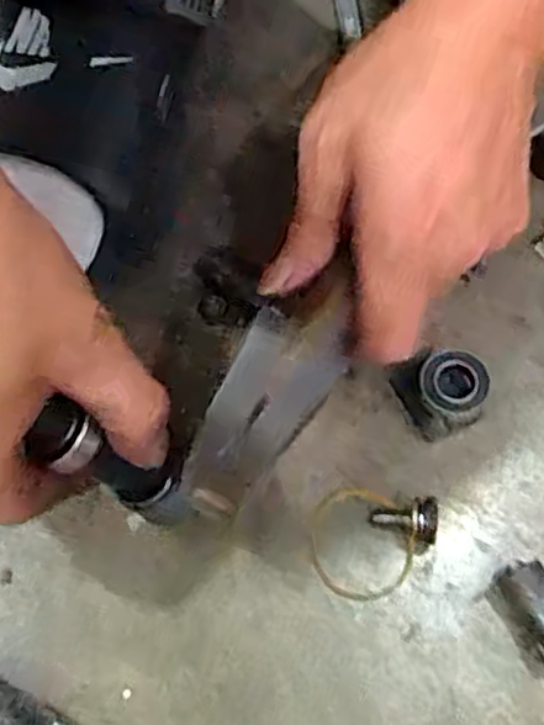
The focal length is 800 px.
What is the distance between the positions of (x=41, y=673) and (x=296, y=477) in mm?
130

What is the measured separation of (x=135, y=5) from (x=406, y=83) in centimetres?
14.2

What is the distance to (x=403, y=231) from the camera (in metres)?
0.270

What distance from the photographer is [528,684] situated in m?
0.327

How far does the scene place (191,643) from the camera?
0.332 meters

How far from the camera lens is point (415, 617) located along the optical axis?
0.337 meters

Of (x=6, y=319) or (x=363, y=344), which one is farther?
(x=363, y=344)

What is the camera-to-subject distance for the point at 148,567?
0.344 metres

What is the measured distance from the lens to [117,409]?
0.266 meters

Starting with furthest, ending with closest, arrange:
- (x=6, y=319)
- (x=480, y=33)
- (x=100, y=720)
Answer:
(x=100, y=720) → (x=480, y=33) → (x=6, y=319)

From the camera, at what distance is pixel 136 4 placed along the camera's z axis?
34.5 cm

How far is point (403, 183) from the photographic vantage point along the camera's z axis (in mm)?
268

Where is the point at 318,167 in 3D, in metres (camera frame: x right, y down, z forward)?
(0.017, -0.069, 0.282)

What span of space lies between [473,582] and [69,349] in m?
0.200

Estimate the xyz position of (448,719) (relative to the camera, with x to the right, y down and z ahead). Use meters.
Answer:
(0.070, 0.142, 0.322)

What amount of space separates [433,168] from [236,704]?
8.64 inches

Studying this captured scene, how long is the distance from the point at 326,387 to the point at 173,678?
139mm

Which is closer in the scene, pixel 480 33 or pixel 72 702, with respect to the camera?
pixel 480 33

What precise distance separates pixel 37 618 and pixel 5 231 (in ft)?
0.580

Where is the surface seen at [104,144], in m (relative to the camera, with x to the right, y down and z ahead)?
(-0.075, -0.097, 0.358)

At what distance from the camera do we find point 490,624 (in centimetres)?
33.6

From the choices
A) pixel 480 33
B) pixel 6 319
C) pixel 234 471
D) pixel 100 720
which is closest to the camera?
pixel 6 319

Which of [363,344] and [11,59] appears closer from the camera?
[363,344]
